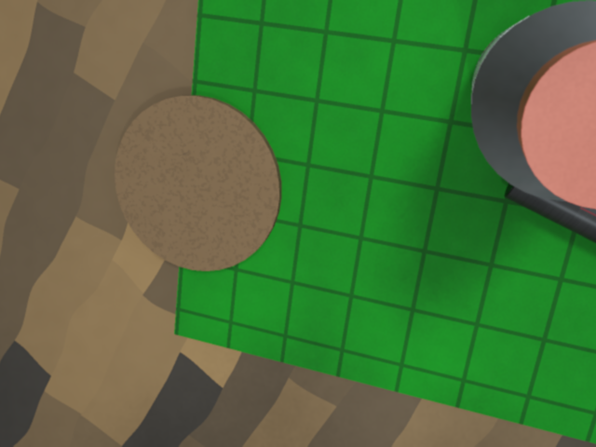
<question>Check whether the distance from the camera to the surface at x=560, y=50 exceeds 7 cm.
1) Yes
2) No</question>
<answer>1</answer>
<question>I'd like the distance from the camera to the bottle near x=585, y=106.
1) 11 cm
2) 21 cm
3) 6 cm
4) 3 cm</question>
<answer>1</answer>
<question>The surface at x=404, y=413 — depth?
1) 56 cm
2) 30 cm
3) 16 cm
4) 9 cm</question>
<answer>2</answer>
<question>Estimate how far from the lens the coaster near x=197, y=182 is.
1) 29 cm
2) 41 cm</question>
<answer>1</answer>
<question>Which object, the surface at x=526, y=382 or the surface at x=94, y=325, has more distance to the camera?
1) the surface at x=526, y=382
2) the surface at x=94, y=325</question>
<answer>2</answer>
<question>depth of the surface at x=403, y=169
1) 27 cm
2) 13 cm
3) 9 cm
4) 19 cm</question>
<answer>1</answer>
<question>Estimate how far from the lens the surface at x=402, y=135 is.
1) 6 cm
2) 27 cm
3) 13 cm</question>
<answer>2</answer>
